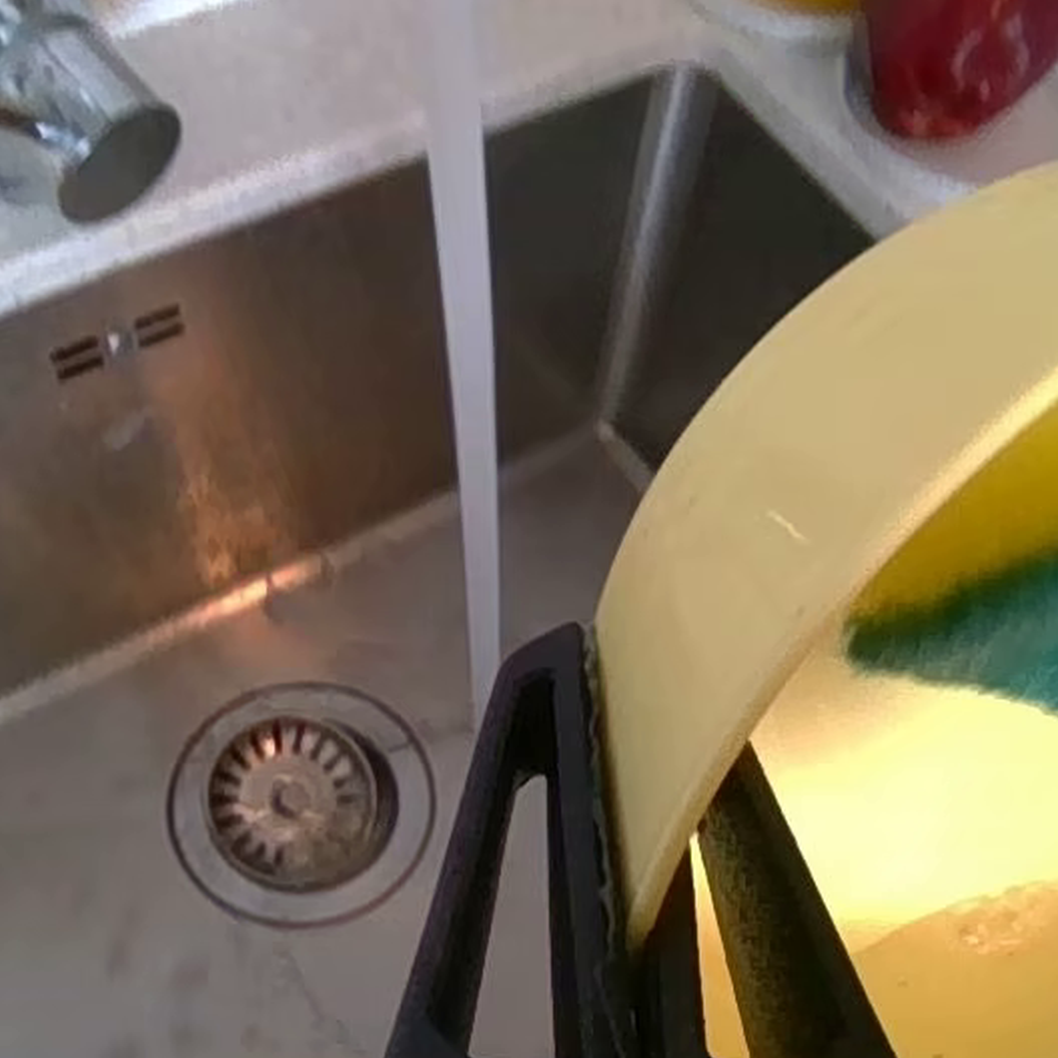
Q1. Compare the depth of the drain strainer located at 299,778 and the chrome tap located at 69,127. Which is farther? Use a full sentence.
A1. Of the pair the drain strainer located at 299,778 and the chrome tap located at 69,127, the one farther out is the drain strainer.

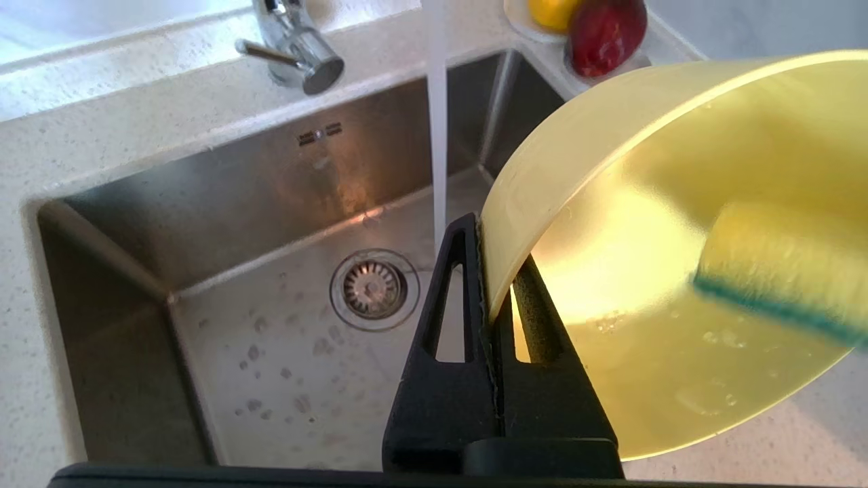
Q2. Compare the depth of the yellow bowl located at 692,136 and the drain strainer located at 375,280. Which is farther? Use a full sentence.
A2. Of the pair the yellow bowl located at 692,136 and the drain strainer located at 375,280, the one farther out is the drain strainer.

